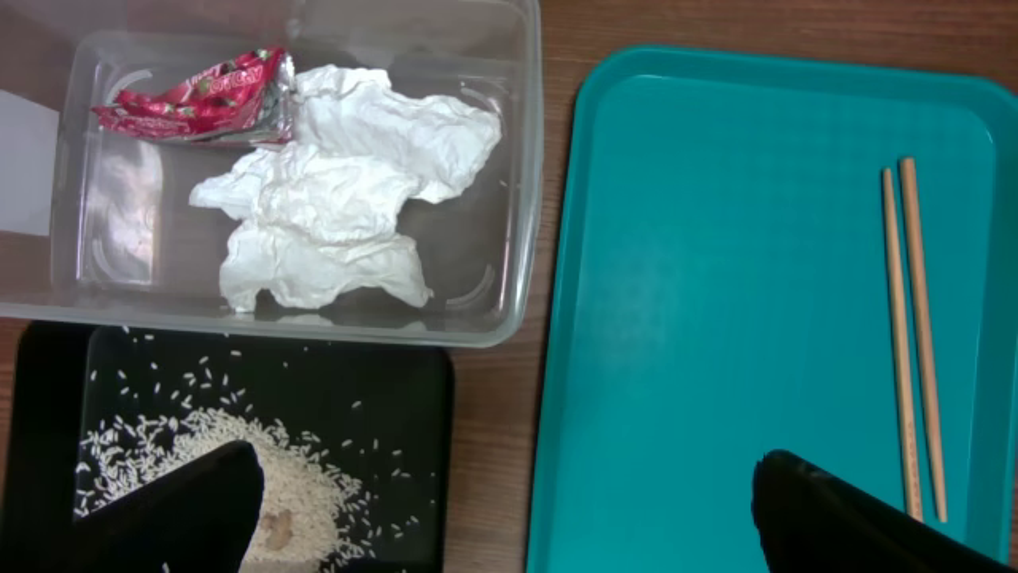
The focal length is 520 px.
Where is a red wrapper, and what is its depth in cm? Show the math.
Position in the image: (225, 109)
Endpoints: (94, 106), (286, 94)
Size in the image = √((286 − 94)² + (106 − 94)²) = 192 px
True size ≈ 12.7 cm
Distance from the camera = focal length × true size ÷ size in the image = 520 × 12.7 ÷ 192 = 34.4 cm
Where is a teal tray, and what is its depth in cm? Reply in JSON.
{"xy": [719, 339], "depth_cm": 34.8}
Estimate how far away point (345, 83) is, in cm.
33.3
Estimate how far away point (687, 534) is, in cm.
34.4
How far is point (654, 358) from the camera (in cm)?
34.8
